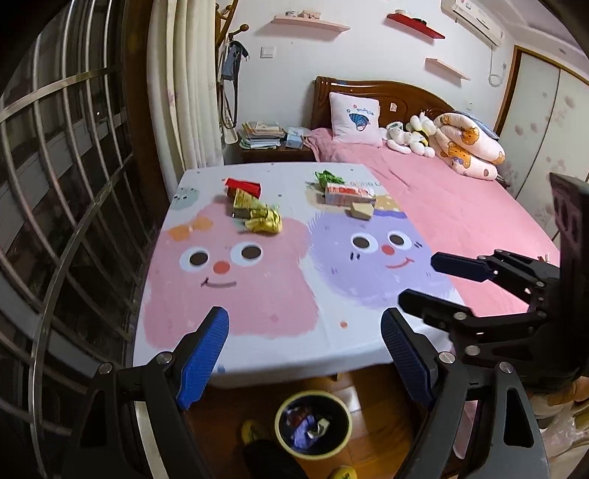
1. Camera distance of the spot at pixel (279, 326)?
About 14.7 inches
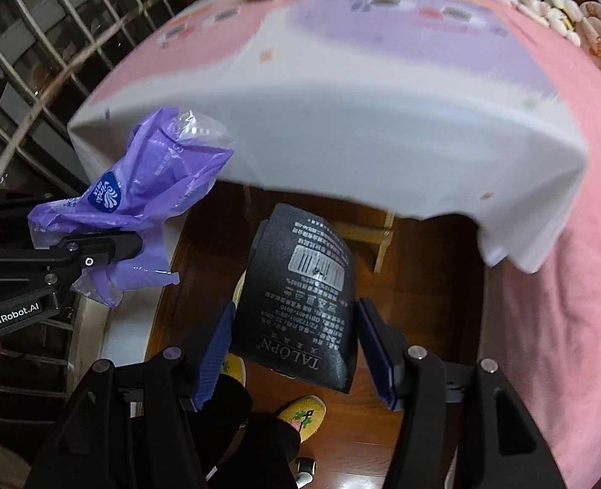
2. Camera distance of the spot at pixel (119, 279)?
About 5.2 inches
